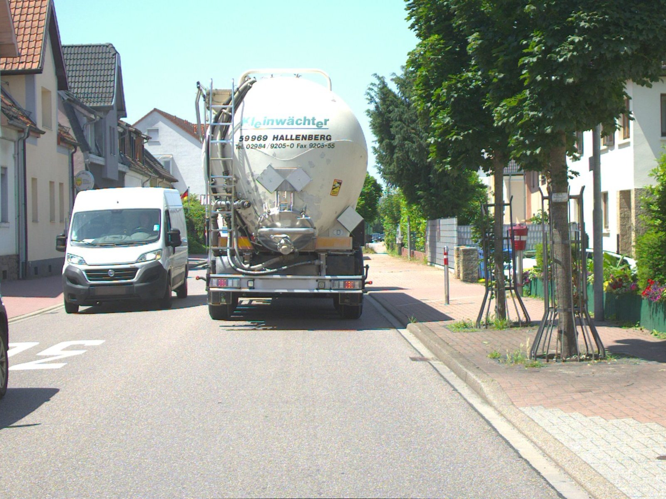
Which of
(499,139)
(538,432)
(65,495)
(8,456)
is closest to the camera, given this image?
(65,495)

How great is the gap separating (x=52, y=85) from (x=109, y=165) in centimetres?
1251

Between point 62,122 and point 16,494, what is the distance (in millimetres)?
40265

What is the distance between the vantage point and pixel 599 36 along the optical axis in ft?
43.2

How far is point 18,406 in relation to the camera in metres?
12.1

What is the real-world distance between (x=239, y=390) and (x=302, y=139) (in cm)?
794

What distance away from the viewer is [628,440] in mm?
9865

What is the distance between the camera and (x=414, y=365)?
15.8 meters

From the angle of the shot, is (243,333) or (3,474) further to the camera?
(243,333)

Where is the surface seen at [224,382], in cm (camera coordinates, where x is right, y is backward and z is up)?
(-105, -1390, -129)

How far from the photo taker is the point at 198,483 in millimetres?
8417

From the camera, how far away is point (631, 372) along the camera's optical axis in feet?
43.8

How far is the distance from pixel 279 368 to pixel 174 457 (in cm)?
607

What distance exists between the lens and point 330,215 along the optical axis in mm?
20856

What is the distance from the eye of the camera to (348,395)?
1292 centimetres

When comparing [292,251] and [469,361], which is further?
[292,251]

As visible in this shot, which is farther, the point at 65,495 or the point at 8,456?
the point at 8,456

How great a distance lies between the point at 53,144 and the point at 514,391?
34.4 metres

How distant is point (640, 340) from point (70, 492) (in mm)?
10136

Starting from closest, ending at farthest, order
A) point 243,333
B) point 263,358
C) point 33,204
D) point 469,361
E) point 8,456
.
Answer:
1. point 8,456
2. point 469,361
3. point 263,358
4. point 243,333
5. point 33,204

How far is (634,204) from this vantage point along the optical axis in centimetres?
4439

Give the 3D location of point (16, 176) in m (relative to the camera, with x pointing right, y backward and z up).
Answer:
(-9.02, -40.60, 2.09)

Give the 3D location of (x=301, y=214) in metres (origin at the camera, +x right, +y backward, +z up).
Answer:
(-0.45, -20.54, 0.50)
